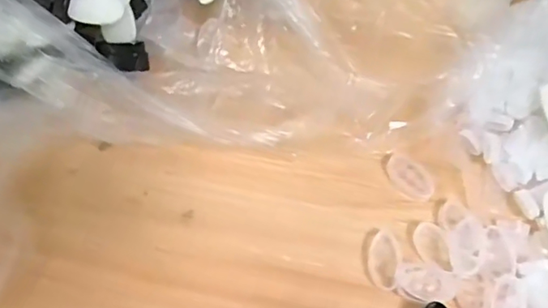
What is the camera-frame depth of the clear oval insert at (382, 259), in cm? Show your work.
Edges: (389, 231), (377, 287)
Real size across the view ≈ 3.2 cm
Apparent size = √((389 - 377)² + (287 - 231)²) = 57 px
Focal length ≈ 550 px
Distance from the camera = focal length · real size / apparent size = 550 · 3.2 / 57 = 30.9 cm
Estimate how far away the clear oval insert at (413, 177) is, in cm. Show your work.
Edges: (387, 162), (433, 193)
Real size across the view ≈ 3.4 cm
Apparent size = √((433 - 387)² + (193 - 162)²) = 55 px
Distance from the camera = focal length · real size / apparent size = 550 · 3.4 / 55 = 34.0 cm
